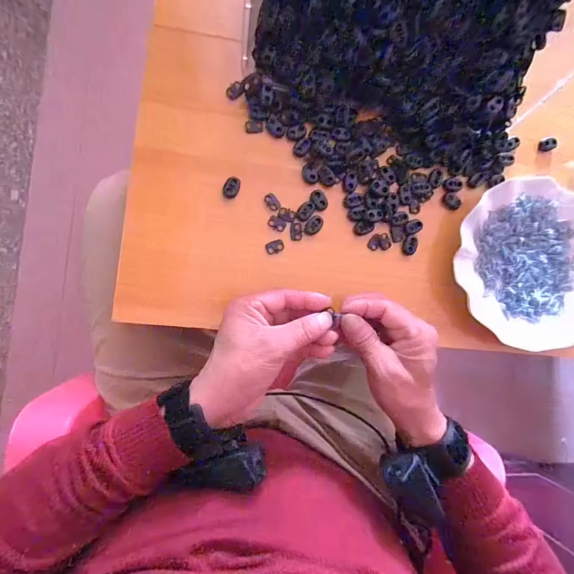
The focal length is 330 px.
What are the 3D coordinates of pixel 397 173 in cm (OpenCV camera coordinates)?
(12.1, -12.4, 35.8)

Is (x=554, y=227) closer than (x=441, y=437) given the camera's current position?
No

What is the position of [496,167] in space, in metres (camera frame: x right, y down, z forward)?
(0.237, -0.135, 0.372)

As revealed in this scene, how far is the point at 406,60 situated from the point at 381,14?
0.047 metres

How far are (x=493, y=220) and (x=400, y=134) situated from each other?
138 millimetres

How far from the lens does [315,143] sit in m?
0.342

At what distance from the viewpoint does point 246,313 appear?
269 millimetres

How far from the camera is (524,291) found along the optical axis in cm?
36.3

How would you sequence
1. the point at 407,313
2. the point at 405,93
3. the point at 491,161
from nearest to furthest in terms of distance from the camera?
the point at 407,313
the point at 405,93
the point at 491,161

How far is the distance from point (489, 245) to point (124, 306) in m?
0.384

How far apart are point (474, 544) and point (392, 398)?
0.530 feet

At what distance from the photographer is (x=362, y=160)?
0.352m

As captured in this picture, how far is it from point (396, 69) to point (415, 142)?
0.072m

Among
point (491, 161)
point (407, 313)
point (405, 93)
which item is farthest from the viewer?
point (491, 161)

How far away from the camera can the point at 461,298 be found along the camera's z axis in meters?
0.345

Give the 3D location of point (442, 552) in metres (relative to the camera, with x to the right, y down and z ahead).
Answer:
(0.138, 0.235, 0.290)

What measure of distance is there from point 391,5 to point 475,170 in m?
0.185

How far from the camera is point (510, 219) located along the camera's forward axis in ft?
1.190

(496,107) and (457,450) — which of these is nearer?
(457,450)

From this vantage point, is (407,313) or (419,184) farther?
(419,184)

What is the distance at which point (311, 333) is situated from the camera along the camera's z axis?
0.883 feet

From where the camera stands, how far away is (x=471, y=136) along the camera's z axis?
1.162 ft

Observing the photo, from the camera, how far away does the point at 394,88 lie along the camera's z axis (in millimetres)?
333
